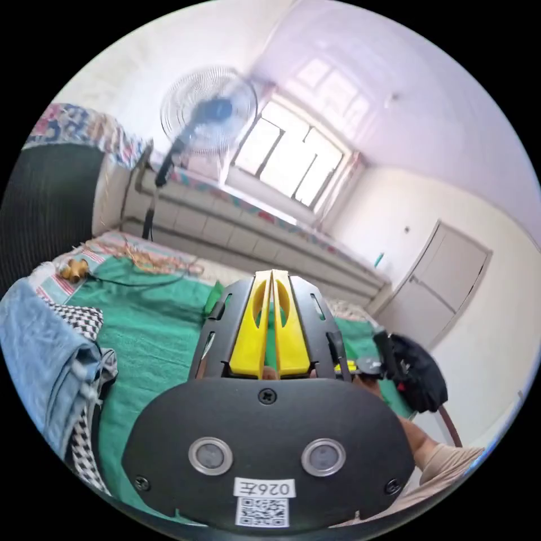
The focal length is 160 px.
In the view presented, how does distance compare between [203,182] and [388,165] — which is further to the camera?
[388,165]

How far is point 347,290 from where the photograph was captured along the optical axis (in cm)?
327.1

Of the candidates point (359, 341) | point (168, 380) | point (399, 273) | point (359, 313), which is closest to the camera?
point (168, 380)

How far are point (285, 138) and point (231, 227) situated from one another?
3956 millimetres

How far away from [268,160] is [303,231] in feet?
10.858

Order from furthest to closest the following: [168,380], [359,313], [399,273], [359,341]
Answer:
1. [399,273]
2. [359,313]
3. [359,341]
4. [168,380]

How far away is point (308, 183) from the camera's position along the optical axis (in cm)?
466.8

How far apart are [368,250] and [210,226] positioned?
14.276 ft

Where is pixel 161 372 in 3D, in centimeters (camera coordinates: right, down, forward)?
(-43.0, 36.8, 45.3)

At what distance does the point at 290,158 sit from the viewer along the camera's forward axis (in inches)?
158.75

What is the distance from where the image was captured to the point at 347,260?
106.80 inches

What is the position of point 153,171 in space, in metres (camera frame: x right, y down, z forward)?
(-1.392, -1.220, 1.272)

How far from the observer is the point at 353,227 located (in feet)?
15.587

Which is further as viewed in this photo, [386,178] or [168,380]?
[386,178]

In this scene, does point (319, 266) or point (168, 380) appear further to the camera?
point (319, 266)

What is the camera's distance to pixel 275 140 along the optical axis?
11.774ft

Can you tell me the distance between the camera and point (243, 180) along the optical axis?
3992 millimetres

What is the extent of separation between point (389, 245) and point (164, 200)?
502.3 cm

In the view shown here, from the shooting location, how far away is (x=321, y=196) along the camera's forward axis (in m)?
5.015

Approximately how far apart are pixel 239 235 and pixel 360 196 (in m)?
4.951

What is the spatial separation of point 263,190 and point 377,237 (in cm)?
366.1

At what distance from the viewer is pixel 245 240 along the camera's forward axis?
6.734ft

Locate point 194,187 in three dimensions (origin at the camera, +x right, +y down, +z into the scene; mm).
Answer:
(-884, -1004, 1499)
